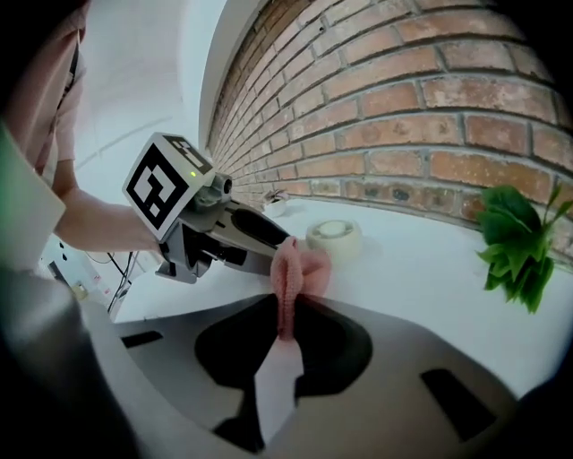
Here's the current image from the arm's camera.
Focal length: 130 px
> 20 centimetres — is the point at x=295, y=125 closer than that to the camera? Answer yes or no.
No
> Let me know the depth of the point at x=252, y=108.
Roughly 45.1 centimetres.
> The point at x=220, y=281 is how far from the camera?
That's 19.2 centimetres.
